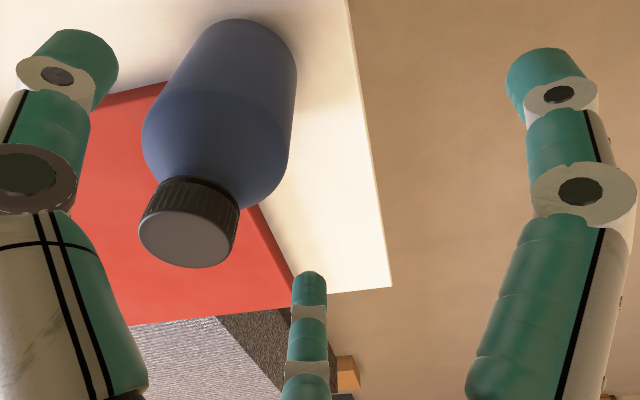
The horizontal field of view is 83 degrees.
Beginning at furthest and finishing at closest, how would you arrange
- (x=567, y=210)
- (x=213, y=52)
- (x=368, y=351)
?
(x=368, y=351), (x=213, y=52), (x=567, y=210)

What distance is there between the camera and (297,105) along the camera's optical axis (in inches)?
8.24

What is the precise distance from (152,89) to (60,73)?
0.127 m

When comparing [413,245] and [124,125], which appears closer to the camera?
[124,125]

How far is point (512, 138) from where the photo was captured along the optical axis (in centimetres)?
107.7

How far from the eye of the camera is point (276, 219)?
276 mm

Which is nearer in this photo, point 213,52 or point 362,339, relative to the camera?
point 213,52

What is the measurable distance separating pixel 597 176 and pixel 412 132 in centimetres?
104.8

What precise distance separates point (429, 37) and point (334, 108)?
2.601ft

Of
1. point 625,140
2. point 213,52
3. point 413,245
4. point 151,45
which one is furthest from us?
point 413,245

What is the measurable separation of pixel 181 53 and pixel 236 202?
0.116 meters

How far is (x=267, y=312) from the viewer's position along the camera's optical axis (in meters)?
1.213

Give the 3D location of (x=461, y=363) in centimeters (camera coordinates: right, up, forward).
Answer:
(87.2, -100.7, 221.4)

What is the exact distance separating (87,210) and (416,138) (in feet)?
3.170

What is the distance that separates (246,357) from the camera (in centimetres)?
102.4

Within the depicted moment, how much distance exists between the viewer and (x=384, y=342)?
2.021 m

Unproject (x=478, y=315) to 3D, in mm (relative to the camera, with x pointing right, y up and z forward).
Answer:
(797, -581, 1807)

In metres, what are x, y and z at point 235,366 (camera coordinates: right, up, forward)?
(-0.251, -0.495, 1.068)

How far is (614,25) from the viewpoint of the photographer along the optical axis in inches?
33.69

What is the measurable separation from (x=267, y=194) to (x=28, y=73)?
8.5 centimetres

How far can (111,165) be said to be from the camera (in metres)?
0.218

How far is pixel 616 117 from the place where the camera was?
102.7 cm
